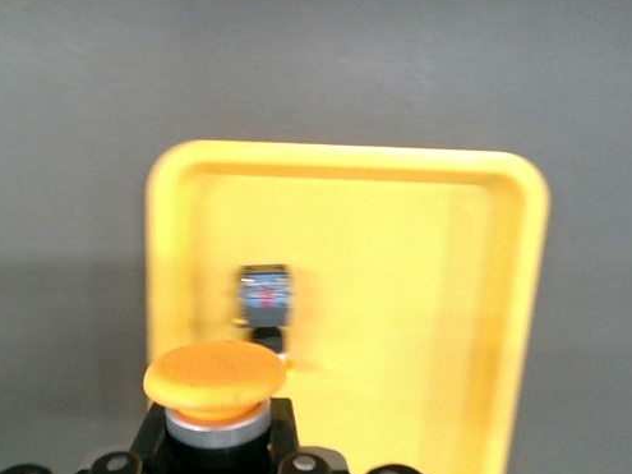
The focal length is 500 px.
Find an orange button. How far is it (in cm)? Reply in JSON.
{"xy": [217, 381], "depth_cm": 13.2}
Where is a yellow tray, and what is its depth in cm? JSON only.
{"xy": [410, 247], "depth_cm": 36.2}
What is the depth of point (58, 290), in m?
0.378
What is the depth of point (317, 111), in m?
0.345
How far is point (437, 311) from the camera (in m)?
0.372
